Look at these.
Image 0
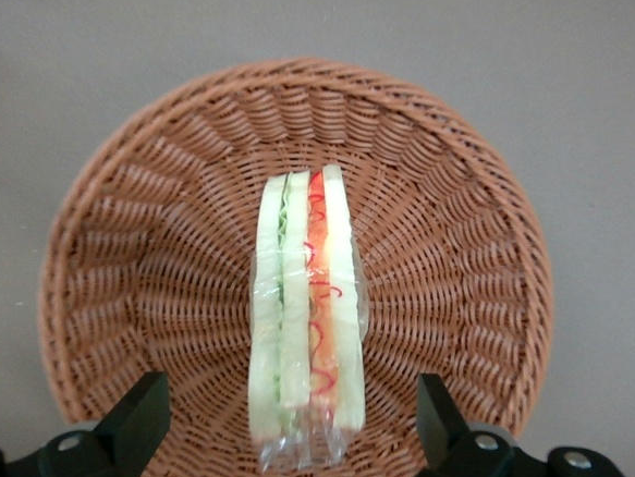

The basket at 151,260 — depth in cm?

28.2 cm

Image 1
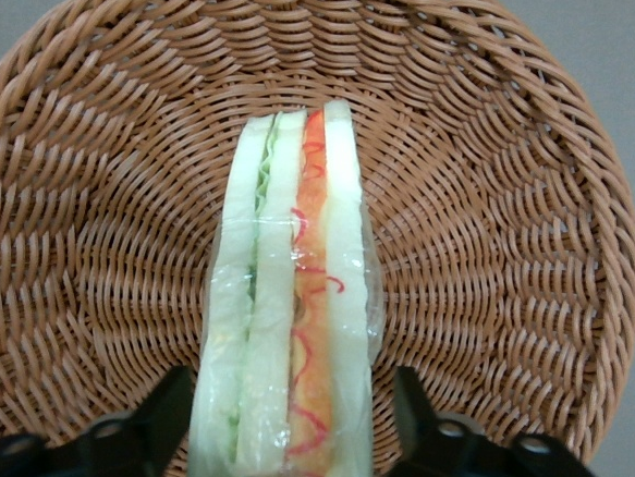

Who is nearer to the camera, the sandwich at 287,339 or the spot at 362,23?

The sandwich at 287,339

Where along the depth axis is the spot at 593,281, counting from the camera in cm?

17.2 cm

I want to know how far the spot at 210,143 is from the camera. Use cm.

20.5 cm

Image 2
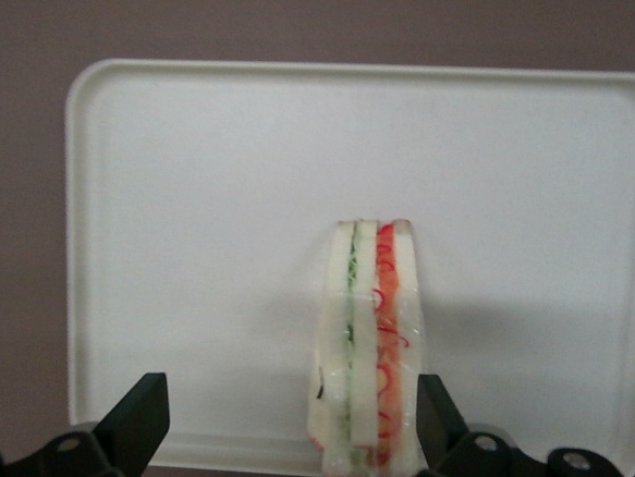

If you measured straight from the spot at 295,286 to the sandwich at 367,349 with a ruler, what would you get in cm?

8.4 cm

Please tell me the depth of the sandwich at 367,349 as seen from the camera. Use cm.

20.7 cm

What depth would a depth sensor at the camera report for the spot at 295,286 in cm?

27.8 cm

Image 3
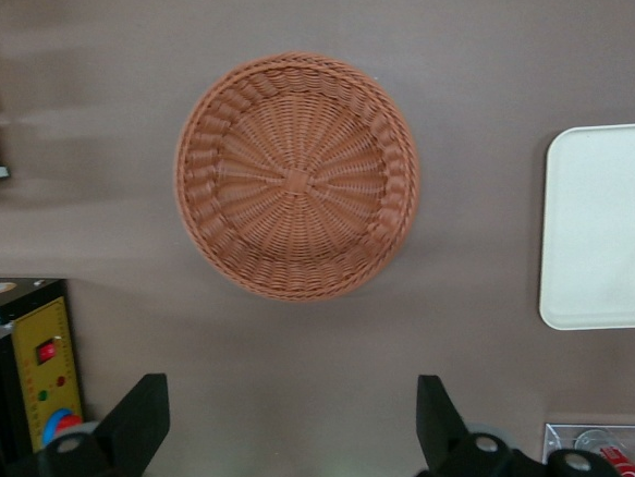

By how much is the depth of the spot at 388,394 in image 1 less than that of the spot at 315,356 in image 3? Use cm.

38.0 cm

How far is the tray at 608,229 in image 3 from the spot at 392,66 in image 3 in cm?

34.7 cm

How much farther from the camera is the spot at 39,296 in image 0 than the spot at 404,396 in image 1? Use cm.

11.0 cm

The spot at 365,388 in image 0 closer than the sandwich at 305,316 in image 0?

No

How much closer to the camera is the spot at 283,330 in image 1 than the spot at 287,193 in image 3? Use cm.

42.8 cm

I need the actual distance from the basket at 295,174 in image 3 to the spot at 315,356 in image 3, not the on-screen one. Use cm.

26.0 cm

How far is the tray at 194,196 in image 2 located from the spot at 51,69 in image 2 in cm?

12.7 cm

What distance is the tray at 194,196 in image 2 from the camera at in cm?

28.0 cm

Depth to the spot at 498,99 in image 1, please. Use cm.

17.0 cm

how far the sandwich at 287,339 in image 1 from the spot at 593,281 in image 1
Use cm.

13.5 cm

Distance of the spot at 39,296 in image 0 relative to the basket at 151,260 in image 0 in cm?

6.6 cm

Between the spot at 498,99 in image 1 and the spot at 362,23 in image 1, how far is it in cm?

6.3 cm

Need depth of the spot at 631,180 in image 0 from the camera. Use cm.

29.3 cm

